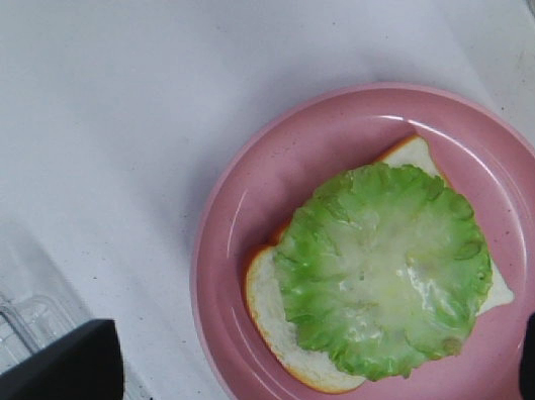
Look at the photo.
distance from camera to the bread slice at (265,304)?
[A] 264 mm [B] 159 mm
[A]
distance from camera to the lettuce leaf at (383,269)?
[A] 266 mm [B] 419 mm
[A]
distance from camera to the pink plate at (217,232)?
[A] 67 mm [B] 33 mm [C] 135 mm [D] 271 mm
[D]
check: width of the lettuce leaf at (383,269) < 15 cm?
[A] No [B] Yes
[B]
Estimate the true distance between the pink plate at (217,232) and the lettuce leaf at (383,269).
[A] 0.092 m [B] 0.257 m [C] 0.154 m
[A]
